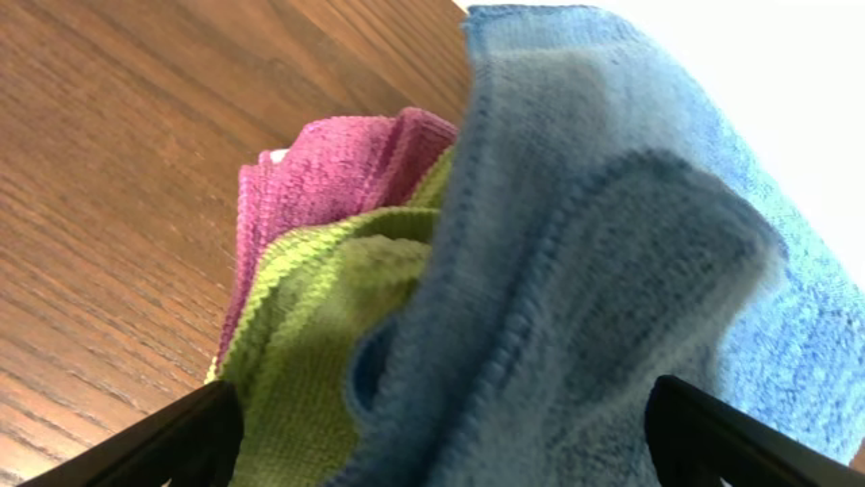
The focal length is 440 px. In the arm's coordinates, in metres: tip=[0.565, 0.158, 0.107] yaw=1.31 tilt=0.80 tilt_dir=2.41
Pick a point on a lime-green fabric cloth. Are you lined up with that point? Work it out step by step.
Lime-green fabric cloth: pixel (292, 340)
Where the gripper would land, going straight down: (325, 372)
Offset right in the picture ~ -0.028 m
Offset up in the picture ~ 0.012 m
Picture right, in the arm's axes = (cos(yaw), sin(yaw)) = (cos(1.31), sin(1.31)) = (0.258, 0.966)
Picture up, in the arm's axes = (-sin(yaw), cos(yaw)) = (-0.966, 0.258)
Move = offset right * picture right + offset up * picture up = -0.028 * (0.258, 0.966) + 0.012 * (-0.966, 0.258) = (-0.019, -0.024) m
Goal = tip + move = (0.565, 0.158) + (-0.019, -0.024) = (0.546, 0.134) m
Distance to move = sqrt((-0.019)**2 + (-0.024)**2) = 0.031 m
Lined up (within 0.02 m)? 0.031 >= 0.02, so no
